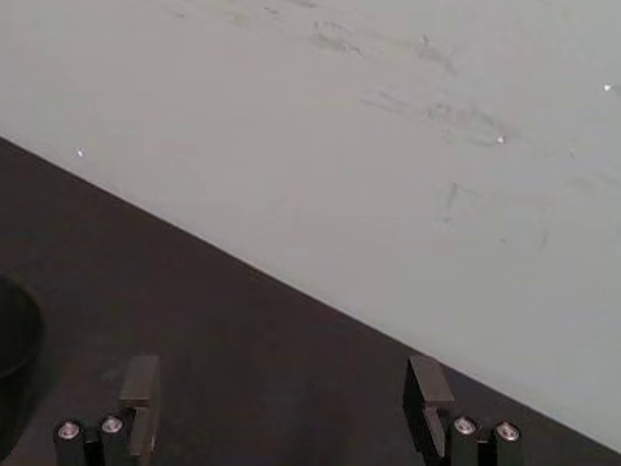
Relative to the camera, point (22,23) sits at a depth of 41.9 cm.
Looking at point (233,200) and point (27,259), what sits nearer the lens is point (27,259).
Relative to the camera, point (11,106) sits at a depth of 44.8 cm.
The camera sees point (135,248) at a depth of 40.9 cm.
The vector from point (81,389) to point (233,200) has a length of 18.2 cm.
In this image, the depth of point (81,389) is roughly 29.7 cm.
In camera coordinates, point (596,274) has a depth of 39.2 cm.
